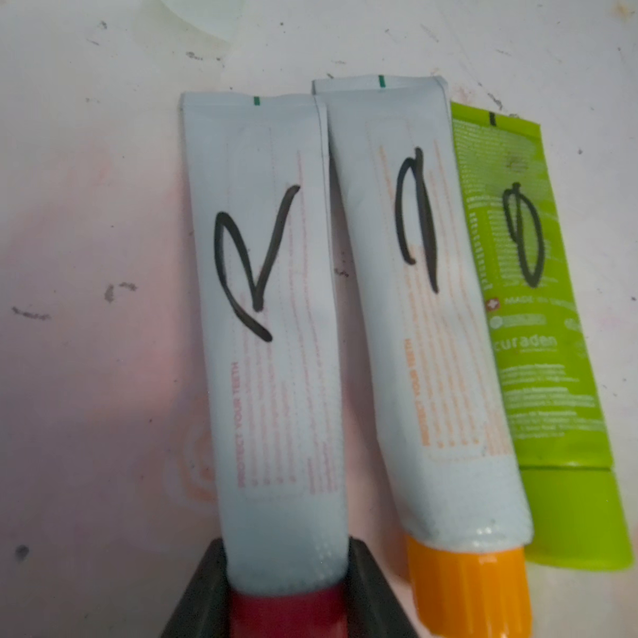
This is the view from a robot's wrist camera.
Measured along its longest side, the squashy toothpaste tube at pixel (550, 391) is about 5.4 inches.
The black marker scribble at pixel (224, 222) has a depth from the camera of 4.0 inches.
